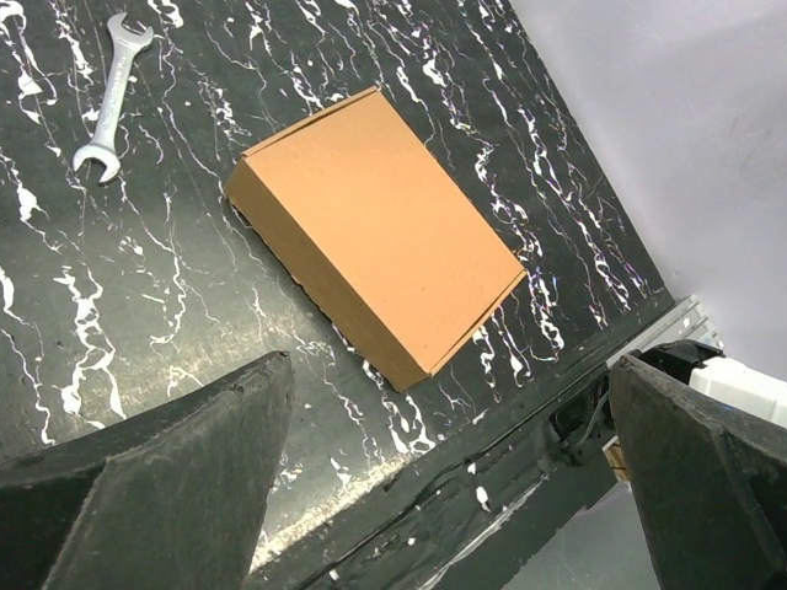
Operator: Estimate depth: the box at 394,255. Give it in inches. No need to be exact.
Robot: 20 inches
Operator: What direction, left or right, puts the gripper in line with the box at 394,255?
Robot: Left
